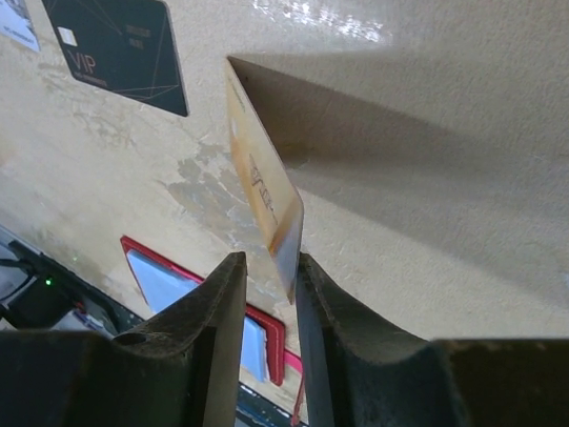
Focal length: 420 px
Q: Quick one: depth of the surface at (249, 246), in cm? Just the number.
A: 24.4
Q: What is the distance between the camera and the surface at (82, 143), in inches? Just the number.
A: 10.7
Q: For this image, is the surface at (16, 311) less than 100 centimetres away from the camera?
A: Yep.
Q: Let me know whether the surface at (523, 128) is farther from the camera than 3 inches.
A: Yep.
